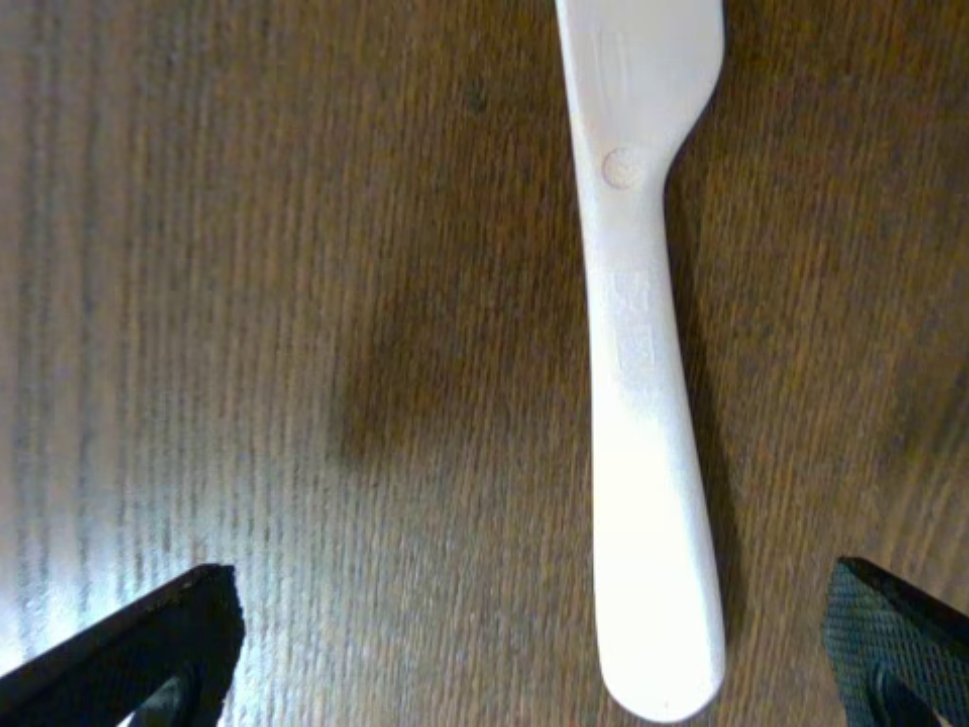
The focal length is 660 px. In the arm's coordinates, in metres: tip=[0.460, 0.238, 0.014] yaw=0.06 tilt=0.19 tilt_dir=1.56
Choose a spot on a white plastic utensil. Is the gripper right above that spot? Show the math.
White plastic utensil: pixel (640, 43)
Where the gripper would land: (529, 526)
Offset right in the image ≈ 0.015 m
Offset up in the image ≈ 0.077 m
Image right, in the arm's axes = (cos(yaw), sin(yaw)) = (cos(0.06), sin(0.06)) = (0.998, 0.060)
Image up, in the arm's axes = (-sin(yaw), cos(yaw)) = (-0.060, 0.998)
Move = offset right × image right + offset up × image up = 0.015 × (0.998, 0.060) + 0.077 × (-0.060, 0.998) = (0.010, 0.078) m
Goal = tip + move = (0.460, 0.238) + (0.010, 0.078) = (0.470, 0.316) m
Distance to move = √(0.010² + 0.078²) = 0.079 m
Lined up (within 0.02 m)? 0.079 ≥ 0.02, so no
